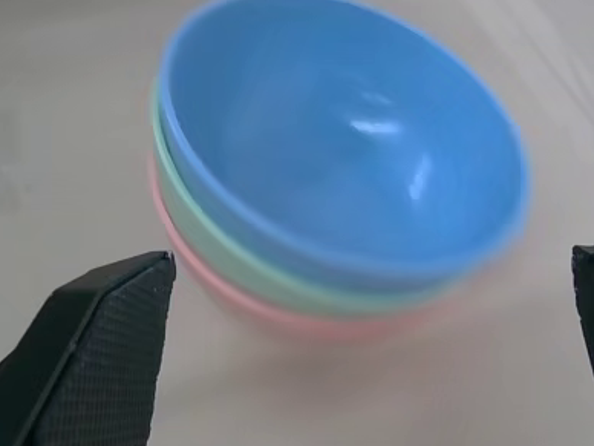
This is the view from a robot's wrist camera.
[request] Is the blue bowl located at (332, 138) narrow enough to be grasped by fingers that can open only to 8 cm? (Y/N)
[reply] N
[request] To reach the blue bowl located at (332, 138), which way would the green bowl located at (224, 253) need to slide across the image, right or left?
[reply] right
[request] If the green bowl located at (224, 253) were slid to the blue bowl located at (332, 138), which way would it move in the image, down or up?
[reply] up
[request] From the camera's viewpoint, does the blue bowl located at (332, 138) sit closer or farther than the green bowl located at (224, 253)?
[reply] farther
